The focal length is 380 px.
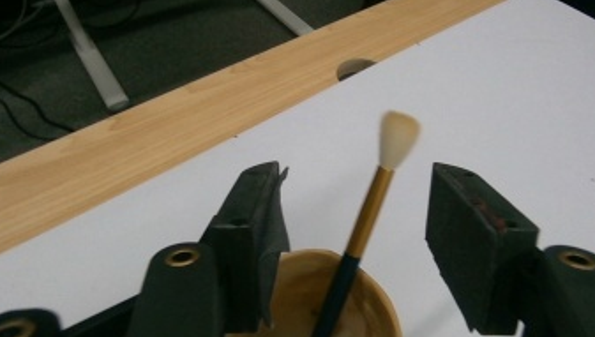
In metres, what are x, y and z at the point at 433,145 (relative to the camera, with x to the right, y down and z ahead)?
(0.104, -0.017, 0.288)

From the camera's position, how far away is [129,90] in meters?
1.353

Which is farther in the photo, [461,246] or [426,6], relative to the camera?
[426,6]

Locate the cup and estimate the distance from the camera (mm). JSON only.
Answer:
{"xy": [366, 327], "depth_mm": 161}

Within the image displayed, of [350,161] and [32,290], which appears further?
[350,161]

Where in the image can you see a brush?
(364,221)

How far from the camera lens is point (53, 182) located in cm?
29.7

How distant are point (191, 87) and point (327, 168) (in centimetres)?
16.4

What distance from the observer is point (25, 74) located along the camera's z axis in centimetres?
142.6

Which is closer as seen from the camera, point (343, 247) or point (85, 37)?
point (343, 247)

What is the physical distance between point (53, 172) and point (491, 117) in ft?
1.144

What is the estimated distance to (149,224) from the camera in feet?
0.826

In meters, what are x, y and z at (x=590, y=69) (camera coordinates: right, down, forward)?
(0.271, -0.092, 0.339)

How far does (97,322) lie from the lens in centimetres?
6.5

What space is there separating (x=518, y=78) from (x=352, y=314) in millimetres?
280

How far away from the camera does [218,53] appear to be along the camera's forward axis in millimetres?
1473

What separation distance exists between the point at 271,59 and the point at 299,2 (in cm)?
144.0

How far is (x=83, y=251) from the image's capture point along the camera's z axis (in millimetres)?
241

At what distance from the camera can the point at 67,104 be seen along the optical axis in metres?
1.336
